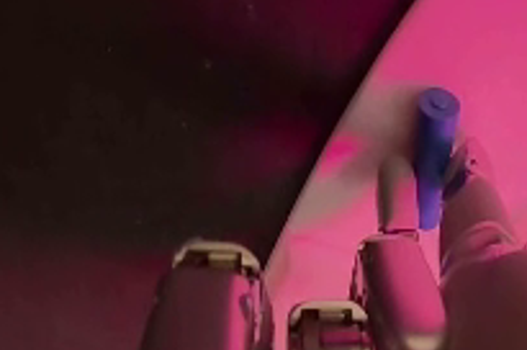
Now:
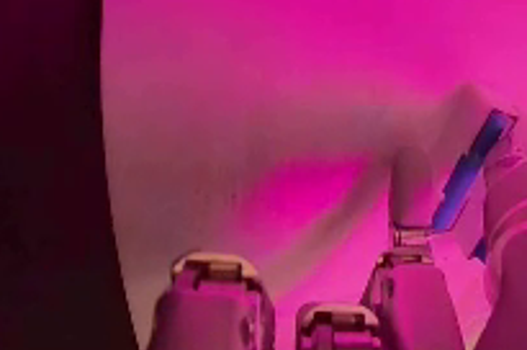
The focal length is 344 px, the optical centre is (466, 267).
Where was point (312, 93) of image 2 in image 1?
[506, 111]
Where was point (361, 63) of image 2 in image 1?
out of view
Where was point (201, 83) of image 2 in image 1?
[455, 65]
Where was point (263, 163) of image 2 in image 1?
[456, 139]
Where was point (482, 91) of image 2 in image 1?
out of view
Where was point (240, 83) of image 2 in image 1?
[474, 80]
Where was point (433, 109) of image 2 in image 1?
out of view
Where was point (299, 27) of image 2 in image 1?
[521, 66]
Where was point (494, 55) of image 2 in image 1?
out of view
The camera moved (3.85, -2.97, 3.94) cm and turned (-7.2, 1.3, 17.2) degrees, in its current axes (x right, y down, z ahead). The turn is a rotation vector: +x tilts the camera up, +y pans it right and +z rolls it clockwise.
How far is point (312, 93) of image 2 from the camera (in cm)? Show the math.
Match in image 1: (506, 111)
Lens distortion: too large to triangulate
Depth by eye ≈ 8.7 cm
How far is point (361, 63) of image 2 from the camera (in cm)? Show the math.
Match in image 1: out of view, so can't triangulate
Depth by eye ≈ 9.0 cm
